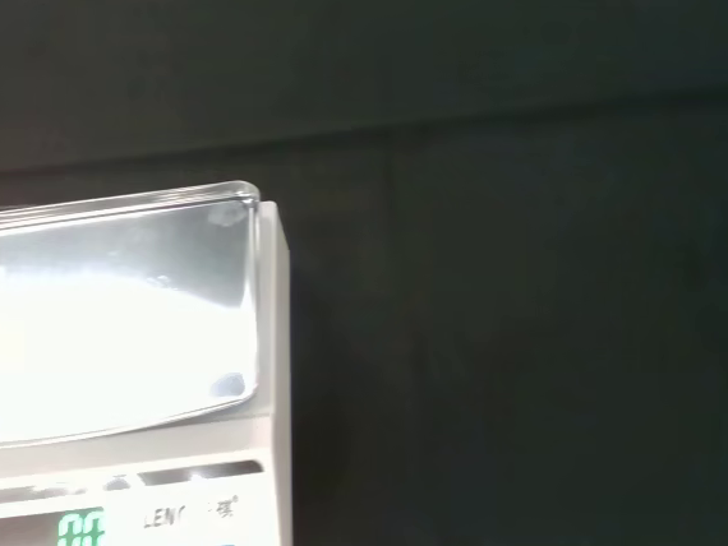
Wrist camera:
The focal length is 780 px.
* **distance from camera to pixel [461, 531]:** 15.8in
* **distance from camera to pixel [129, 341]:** 16.0in
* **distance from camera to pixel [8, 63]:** 28.4in
